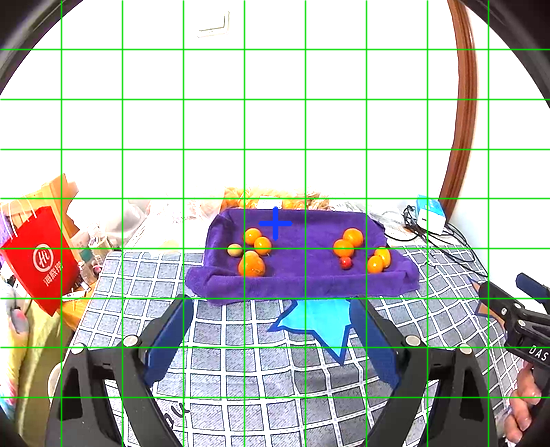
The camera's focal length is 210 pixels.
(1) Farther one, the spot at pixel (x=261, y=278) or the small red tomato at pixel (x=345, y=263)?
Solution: the small red tomato at pixel (x=345, y=263)
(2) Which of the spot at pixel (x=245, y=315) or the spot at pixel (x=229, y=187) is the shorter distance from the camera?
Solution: the spot at pixel (x=245, y=315)
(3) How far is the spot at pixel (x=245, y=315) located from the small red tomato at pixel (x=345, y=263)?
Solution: 7.4 inches
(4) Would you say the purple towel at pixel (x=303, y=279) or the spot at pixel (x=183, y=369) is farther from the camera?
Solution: the purple towel at pixel (x=303, y=279)
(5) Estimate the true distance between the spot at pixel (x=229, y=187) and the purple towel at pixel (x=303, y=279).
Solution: 13.9 inches
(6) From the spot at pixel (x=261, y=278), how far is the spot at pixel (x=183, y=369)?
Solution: 6.5 inches
